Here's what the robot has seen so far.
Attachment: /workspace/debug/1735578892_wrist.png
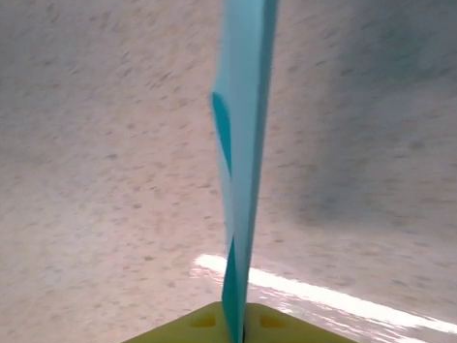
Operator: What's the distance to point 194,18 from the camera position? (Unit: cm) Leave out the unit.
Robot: 22.0
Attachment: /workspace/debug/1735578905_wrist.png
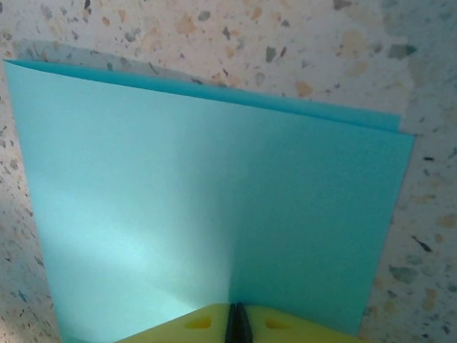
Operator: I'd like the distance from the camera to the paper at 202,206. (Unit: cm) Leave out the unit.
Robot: 8.5
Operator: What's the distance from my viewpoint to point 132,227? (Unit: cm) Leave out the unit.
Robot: 9.8
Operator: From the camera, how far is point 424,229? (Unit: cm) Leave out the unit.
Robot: 6.4
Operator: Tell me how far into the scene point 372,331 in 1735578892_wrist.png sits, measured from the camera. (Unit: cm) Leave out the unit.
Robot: 19.4
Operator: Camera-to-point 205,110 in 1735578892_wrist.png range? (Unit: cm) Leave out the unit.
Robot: 22.5
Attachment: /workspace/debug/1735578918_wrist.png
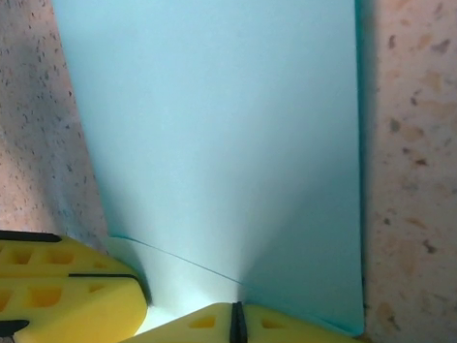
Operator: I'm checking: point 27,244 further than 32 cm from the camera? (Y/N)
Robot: N
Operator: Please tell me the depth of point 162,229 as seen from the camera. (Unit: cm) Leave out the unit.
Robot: 11.0
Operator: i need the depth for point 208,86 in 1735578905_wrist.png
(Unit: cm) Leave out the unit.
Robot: 7.5
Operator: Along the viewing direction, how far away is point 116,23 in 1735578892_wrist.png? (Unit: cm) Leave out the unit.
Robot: 24.8
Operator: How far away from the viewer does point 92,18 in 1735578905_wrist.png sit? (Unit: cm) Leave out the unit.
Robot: 8.4
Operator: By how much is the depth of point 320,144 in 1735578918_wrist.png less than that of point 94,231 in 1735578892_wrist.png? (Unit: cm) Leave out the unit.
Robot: 21.7
